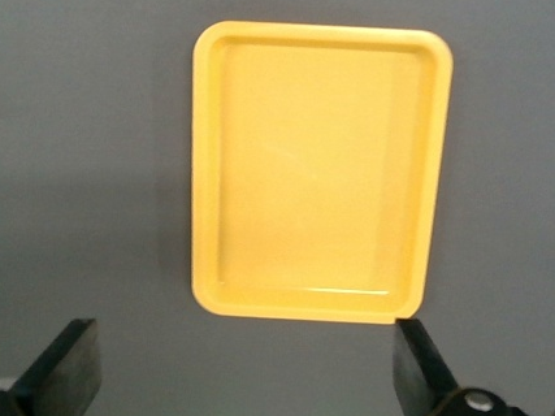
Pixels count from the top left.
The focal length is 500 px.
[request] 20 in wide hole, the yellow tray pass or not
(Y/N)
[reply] Y
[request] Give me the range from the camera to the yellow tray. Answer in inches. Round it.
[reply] 23
